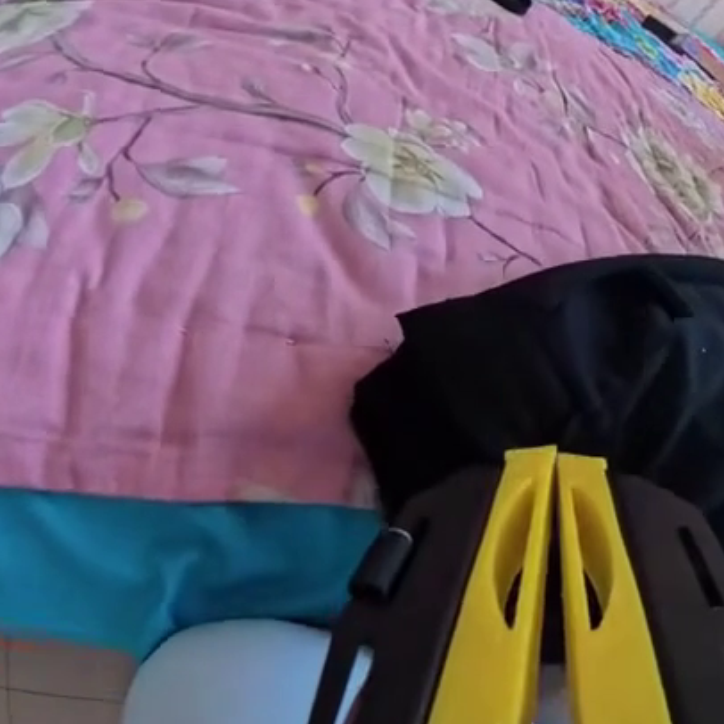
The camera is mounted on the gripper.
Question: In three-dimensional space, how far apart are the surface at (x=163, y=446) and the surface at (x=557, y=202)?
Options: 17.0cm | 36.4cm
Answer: 36.4cm

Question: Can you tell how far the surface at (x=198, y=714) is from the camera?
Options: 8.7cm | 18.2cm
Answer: 18.2cm

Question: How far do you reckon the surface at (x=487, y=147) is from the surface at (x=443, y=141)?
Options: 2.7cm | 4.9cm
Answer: 4.9cm

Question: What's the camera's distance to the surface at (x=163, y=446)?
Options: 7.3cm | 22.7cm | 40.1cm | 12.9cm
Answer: 22.7cm

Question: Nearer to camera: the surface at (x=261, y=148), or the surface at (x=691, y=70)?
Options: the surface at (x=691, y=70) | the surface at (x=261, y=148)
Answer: the surface at (x=261, y=148)

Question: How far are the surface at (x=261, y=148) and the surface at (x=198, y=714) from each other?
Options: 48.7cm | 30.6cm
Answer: 30.6cm

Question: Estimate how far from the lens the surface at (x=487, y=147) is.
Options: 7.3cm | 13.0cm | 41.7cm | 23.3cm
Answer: 41.7cm

